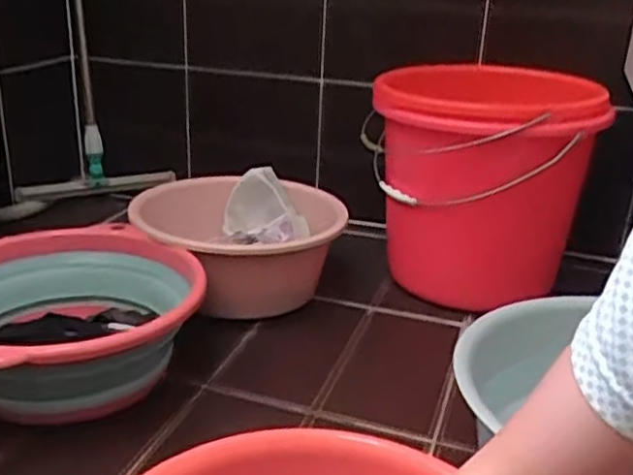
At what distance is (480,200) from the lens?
1.015 metres

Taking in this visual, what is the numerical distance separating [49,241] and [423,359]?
0.562 m

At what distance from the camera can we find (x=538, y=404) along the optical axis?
350 mm

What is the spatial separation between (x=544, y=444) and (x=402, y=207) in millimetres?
782

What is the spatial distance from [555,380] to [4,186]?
1.259m

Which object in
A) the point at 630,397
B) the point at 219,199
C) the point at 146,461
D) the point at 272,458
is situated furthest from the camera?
the point at 219,199

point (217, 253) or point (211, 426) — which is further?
point (217, 253)

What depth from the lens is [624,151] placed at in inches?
48.35

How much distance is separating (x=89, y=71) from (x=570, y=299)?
3.882ft

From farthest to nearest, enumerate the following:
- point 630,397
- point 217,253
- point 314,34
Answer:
1. point 314,34
2. point 217,253
3. point 630,397

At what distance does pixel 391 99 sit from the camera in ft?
3.450

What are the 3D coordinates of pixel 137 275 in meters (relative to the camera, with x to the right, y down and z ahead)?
(-0.265, 0.057, 1.041)

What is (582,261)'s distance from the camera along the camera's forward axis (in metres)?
1.262

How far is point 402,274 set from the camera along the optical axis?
3.760ft

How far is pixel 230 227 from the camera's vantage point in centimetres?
122.7

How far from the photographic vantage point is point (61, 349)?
2.396ft

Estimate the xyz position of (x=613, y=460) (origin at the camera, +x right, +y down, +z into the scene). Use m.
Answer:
(0.140, 0.105, 0.340)

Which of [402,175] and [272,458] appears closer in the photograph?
[272,458]

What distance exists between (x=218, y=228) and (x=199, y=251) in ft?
0.990

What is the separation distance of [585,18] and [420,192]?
1.842 feet

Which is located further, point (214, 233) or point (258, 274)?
point (214, 233)

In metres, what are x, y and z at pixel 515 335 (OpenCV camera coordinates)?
(0.227, 0.113, 0.821)

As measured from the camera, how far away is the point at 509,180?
3.318 ft
